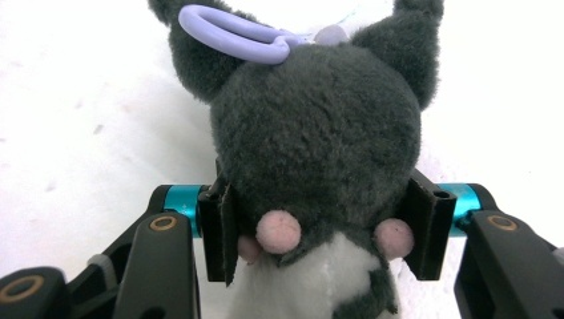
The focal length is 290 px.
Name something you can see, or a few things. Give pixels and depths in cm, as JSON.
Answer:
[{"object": "grey plush toy", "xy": [319, 145], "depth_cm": 5.1}]

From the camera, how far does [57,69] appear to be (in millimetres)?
129

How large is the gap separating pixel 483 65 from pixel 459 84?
0.01 m

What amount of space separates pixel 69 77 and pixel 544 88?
20.3cm

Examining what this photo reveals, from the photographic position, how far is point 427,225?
2.56 inches

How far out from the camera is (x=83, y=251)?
120mm

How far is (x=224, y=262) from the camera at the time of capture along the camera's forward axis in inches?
2.68

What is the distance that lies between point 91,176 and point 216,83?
90 mm

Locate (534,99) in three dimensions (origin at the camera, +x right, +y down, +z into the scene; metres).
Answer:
(0.103, -0.025, 0.117)

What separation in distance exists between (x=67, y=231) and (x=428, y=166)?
0.502 feet

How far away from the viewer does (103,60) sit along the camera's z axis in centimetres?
12.8

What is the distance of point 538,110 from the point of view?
0.384ft

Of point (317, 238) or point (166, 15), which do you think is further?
point (166, 15)

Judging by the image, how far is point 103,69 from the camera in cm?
12.8

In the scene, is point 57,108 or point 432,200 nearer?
point 432,200

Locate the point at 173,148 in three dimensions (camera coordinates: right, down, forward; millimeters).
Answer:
(-46, -5, 122)

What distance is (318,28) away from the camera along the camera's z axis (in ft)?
0.41

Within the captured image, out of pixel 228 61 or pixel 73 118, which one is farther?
pixel 73 118
